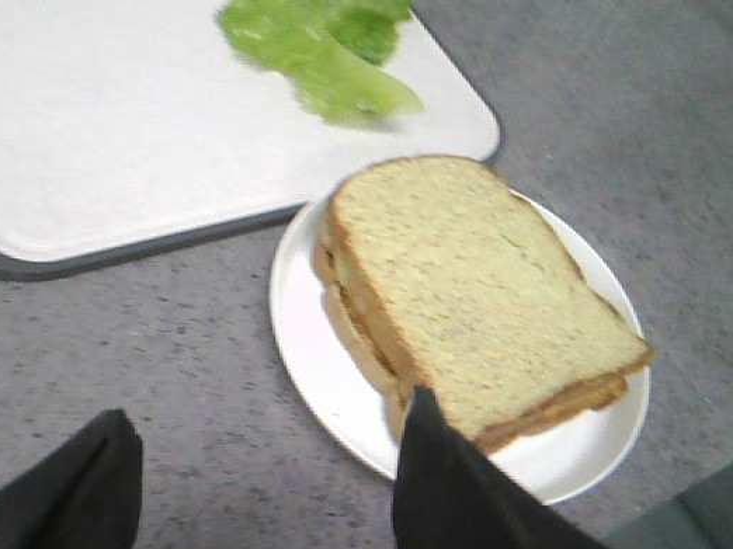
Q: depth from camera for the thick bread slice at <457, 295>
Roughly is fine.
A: 12 inches.
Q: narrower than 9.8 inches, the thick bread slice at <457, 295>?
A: Yes.
